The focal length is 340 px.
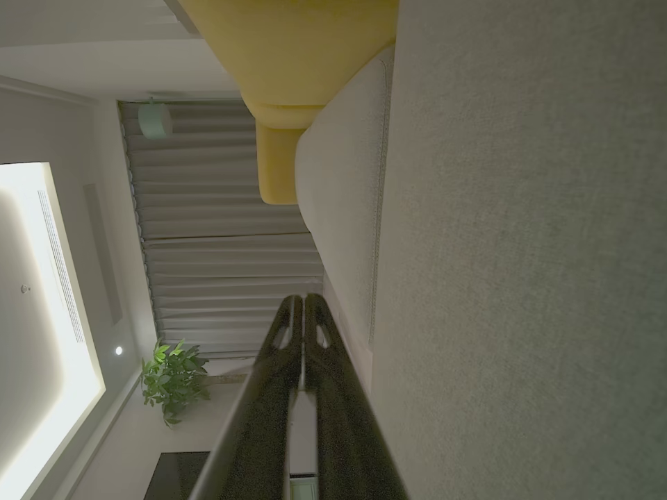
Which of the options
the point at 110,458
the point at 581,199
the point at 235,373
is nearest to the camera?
the point at 581,199

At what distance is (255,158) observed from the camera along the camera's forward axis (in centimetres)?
355.9

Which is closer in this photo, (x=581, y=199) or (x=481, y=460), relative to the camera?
(x=581, y=199)

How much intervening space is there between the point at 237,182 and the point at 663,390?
12.251 ft

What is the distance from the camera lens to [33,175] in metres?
2.44

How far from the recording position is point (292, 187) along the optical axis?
2.85 m

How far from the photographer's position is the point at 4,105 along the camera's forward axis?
83.86 inches

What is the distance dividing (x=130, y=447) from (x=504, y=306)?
11.946ft

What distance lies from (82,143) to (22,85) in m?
0.93

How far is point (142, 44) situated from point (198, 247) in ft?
7.90

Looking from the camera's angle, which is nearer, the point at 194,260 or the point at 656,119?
the point at 656,119

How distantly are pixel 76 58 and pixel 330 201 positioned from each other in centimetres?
184.4

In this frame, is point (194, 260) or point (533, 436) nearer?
point (533, 436)

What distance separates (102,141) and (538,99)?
4.06m

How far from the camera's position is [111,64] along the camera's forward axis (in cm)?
188.6

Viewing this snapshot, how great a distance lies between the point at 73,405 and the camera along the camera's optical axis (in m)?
2.75

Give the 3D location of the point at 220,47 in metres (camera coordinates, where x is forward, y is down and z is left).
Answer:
(0.708, -0.414, 0.231)

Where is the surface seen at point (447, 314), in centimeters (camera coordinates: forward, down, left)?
(23.3, 4.3, -7.6)

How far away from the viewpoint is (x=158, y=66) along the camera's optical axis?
201.6 centimetres

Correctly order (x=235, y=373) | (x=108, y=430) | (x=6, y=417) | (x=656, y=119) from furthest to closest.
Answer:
(x=235, y=373)
(x=108, y=430)
(x=6, y=417)
(x=656, y=119)

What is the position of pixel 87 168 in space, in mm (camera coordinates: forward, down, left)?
(3119, -796, 2361)

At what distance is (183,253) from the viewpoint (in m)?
3.71

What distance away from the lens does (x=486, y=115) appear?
0.20 m
